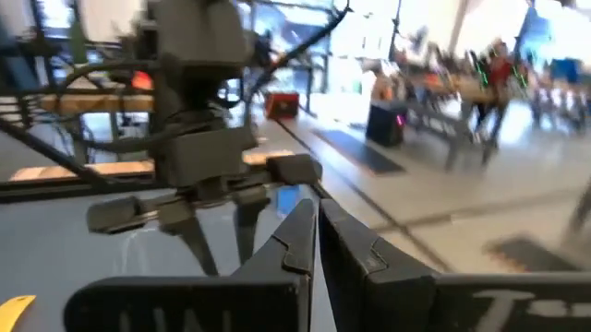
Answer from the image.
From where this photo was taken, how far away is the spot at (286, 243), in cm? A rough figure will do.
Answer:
7
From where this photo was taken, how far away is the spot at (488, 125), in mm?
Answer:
3618
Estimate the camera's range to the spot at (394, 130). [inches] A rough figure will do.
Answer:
146
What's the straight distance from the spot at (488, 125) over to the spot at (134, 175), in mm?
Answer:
3989
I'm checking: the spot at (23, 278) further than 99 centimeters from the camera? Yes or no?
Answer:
No
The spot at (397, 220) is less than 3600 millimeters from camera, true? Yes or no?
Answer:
Yes
